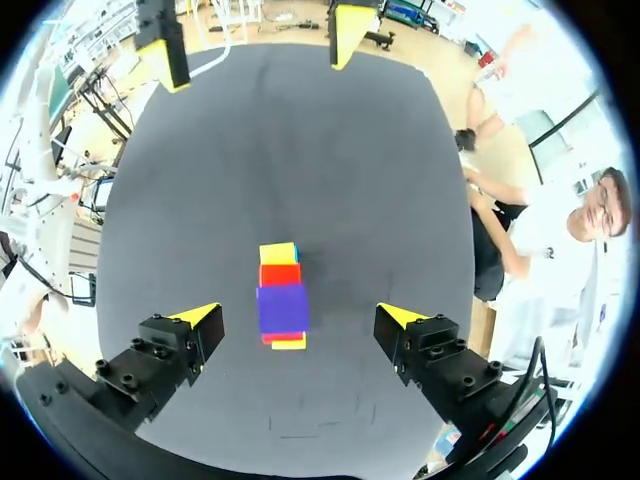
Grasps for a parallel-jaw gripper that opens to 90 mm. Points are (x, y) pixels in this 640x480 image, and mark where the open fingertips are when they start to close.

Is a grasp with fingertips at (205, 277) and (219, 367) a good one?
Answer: No

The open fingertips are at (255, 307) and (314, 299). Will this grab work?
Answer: Yes

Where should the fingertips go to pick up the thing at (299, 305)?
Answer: [[250, 303], [319, 300]]

